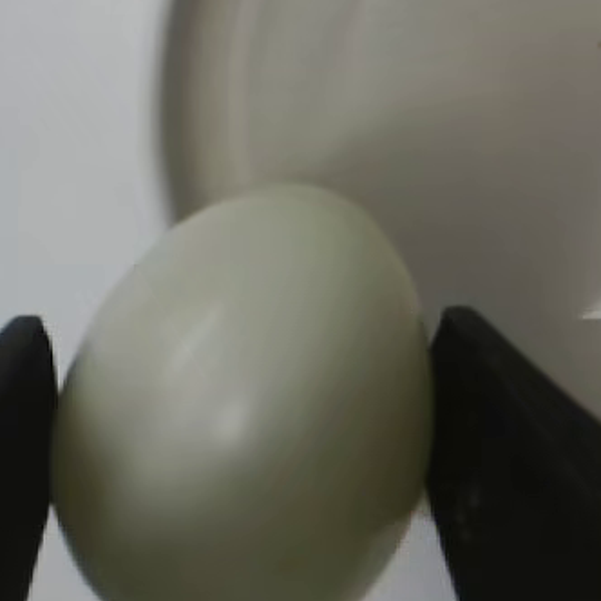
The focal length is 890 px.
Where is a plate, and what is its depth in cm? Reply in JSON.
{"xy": [522, 38], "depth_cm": 18.7}
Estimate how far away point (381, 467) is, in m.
0.104
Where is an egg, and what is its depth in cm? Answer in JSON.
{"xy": [245, 415], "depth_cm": 9.9}
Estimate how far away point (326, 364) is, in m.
0.103
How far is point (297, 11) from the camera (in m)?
0.197
